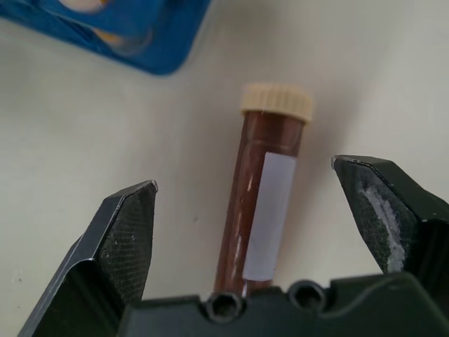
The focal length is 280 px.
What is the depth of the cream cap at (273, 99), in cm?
13.4
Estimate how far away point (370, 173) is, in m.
0.077
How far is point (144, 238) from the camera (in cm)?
8.8
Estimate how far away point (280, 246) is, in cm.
14.6
